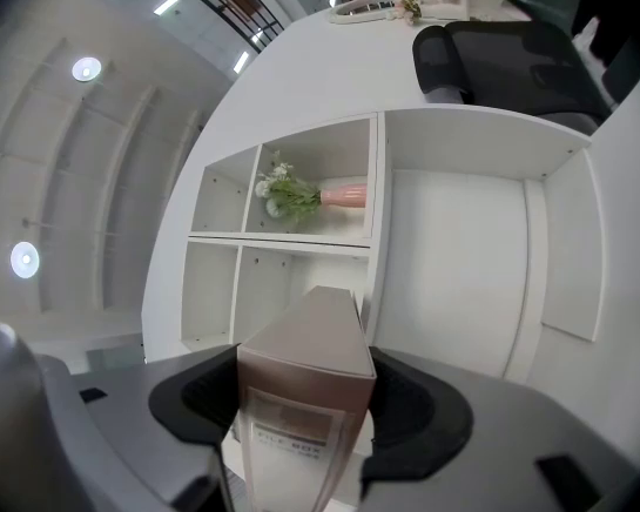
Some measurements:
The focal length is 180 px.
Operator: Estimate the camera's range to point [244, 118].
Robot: Seen from the camera, point [244, 118] lies at a depth of 0.916 m.
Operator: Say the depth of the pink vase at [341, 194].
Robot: The distance between the lens and the pink vase at [341, 194] is 0.420 m.
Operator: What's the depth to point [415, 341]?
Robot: In this image, the depth of point [415, 341] is roughly 0.456 m.
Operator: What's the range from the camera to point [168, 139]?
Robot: The estimated depth of point [168, 139] from the camera is 2.818 m.
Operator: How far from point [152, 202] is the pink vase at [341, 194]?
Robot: The pink vase at [341, 194] and point [152, 202] are 3.931 m apart.
